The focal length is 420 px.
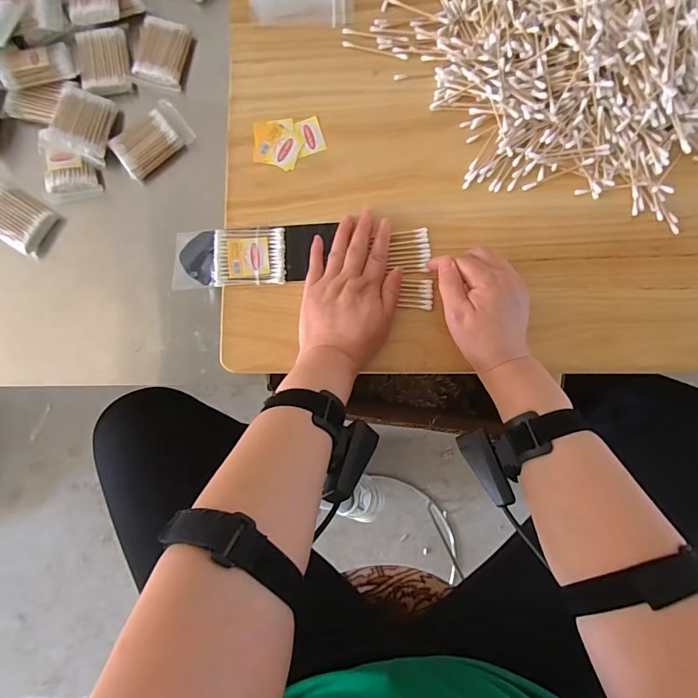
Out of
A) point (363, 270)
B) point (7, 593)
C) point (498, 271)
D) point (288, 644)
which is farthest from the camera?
point (7, 593)

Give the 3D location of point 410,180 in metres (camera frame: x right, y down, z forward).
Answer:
(0.066, -0.181, 0.456)

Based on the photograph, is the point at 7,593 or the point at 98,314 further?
the point at 7,593

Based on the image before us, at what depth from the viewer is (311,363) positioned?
0.371 meters

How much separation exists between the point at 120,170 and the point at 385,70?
332 millimetres

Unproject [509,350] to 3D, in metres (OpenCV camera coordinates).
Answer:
(0.144, 0.002, 0.380)

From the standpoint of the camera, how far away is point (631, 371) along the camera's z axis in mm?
439

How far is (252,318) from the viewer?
1.478 feet

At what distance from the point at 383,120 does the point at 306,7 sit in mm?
152

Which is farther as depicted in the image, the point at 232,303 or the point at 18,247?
the point at 18,247

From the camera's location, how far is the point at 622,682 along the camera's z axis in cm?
27.3

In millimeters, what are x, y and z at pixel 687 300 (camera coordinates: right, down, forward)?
(349, -50, 438)

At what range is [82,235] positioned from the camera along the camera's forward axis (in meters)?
0.524

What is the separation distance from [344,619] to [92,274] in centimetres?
51.1

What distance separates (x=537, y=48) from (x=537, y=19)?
2.8 centimetres

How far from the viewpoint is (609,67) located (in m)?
0.424

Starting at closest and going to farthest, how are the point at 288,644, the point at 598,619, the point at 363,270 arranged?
the point at 288,644 < the point at 598,619 < the point at 363,270

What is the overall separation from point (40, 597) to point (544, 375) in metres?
1.120

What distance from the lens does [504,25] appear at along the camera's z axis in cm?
43.6

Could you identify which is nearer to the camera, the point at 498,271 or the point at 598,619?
the point at 598,619

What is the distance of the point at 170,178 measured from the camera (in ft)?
1.703

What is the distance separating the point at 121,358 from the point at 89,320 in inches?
2.55

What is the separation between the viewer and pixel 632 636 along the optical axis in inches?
10.72
